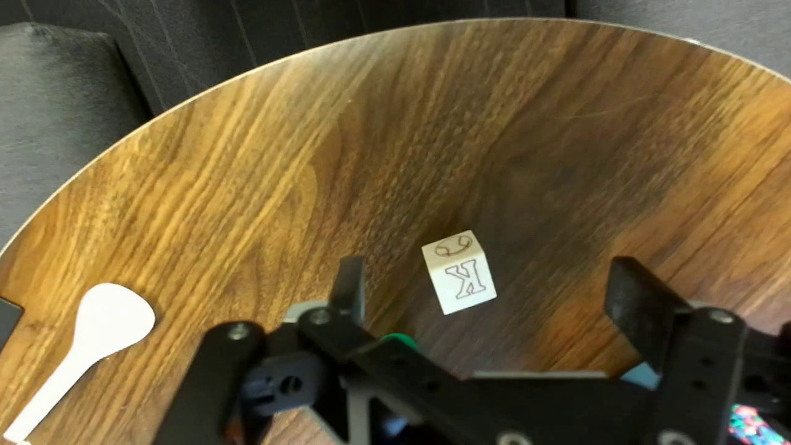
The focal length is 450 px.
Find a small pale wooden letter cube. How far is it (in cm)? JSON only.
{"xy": [459, 272], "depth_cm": 23.5}
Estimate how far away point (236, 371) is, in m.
0.094
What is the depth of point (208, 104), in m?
0.223
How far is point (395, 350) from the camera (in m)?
0.095
